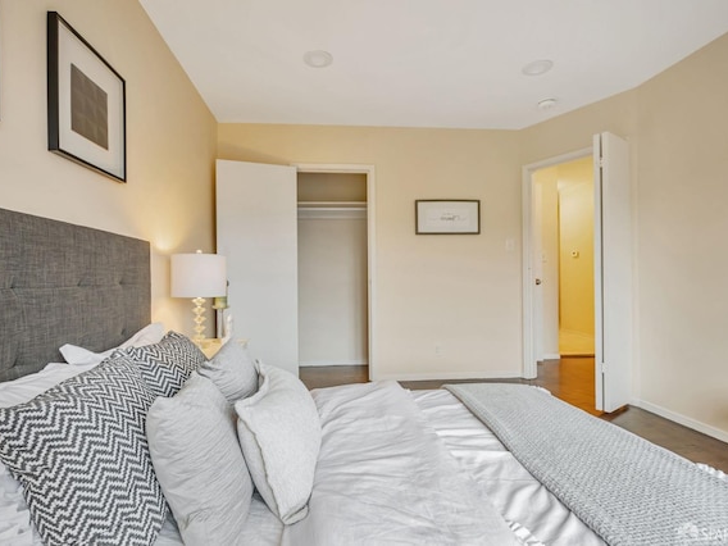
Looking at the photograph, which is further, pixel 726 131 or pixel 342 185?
pixel 342 185

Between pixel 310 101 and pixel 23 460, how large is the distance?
3.05 m

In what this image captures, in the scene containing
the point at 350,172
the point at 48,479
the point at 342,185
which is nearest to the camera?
the point at 48,479

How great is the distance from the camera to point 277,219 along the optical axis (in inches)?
127

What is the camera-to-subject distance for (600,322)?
286 cm

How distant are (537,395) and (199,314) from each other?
2011 millimetres

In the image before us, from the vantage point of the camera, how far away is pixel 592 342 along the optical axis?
549 cm

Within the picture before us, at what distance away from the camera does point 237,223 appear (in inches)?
125

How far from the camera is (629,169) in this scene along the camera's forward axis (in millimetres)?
3027

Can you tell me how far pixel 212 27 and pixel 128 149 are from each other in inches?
38.6

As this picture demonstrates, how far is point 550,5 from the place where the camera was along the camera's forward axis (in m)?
2.03

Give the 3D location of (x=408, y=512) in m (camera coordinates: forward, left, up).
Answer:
(0.80, -0.10, -0.53)

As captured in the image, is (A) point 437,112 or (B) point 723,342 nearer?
(B) point 723,342

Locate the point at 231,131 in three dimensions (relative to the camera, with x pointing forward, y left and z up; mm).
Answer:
(3441, 1293, 1375)

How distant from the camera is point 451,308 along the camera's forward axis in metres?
3.72

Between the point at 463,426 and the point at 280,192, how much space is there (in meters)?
2.56

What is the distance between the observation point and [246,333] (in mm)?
3178

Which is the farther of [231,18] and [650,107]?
[650,107]

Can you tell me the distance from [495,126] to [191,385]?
3768 millimetres

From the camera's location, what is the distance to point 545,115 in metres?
3.48

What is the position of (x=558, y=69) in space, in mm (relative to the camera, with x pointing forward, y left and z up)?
(2695, -1431, 1502)

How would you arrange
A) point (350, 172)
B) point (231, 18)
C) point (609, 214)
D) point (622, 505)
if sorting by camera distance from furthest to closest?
1. point (350, 172)
2. point (609, 214)
3. point (231, 18)
4. point (622, 505)

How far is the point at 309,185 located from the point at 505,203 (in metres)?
2.21
